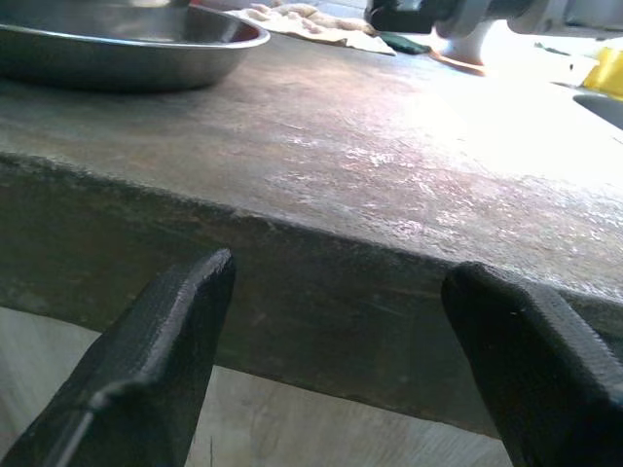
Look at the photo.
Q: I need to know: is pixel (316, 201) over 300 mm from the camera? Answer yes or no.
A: No.
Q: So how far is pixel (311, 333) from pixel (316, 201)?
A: About 46 mm.
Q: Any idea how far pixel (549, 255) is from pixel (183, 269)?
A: About 109 mm.
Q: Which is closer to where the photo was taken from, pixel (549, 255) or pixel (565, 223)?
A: Pixel (549, 255).
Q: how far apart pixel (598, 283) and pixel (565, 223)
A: About 37 mm.
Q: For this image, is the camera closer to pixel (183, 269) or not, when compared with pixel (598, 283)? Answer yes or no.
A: Yes.
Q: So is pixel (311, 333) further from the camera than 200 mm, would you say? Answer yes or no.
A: No.
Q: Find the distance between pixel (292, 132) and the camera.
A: About 175 mm.
